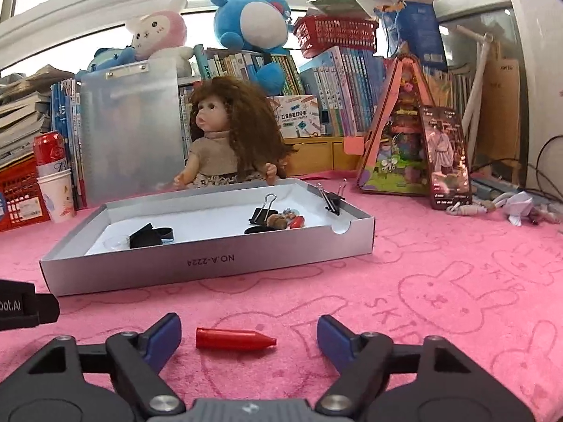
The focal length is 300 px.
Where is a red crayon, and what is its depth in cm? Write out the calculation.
Location: (235, 338)
Endpoints: (195, 338), (276, 342)
Apparent size = √((276 − 195)² + (342 − 338)²) = 81 px
Real size ≈ 4.5 cm
Distance from the camera = focal length × real size / apparent size = 300 × 4.5 / 81 = 16.7 cm
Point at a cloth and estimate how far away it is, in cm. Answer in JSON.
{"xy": [452, 273], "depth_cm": 21.4}
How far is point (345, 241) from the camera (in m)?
0.251
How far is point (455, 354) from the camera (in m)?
0.071
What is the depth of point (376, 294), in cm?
20.2
